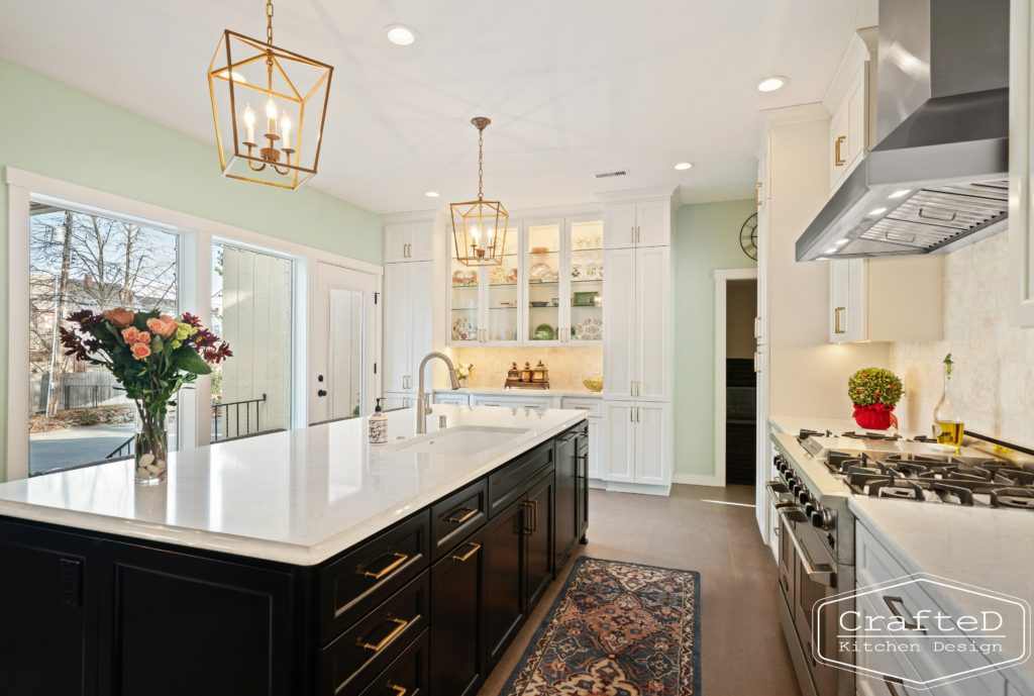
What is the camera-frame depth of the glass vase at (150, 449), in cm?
161.6
